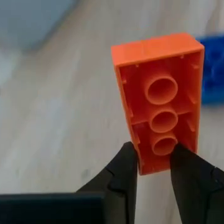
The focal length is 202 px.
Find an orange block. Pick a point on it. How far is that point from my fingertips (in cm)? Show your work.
Where the fingertips would meet: at (150, 149), depth ≈ 11.0 cm
Orange block: at (158, 99), depth ≈ 8.2 cm
Ahead = object depth - fingertip depth = 8.2 - 11.0 = -2.8 cm
Right of the fingertips ≈ 0.1 cm
Down from the fingertips ≈ -2.5 cm
Distance = sqrt(ahead^2 + right^2 + down^2) = sqrt((-2.8)^2 + 0.1^2 + (-2.5)^2) = 3.8 cm
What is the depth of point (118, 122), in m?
0.167
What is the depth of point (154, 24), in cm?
20.1
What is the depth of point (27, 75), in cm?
20.9
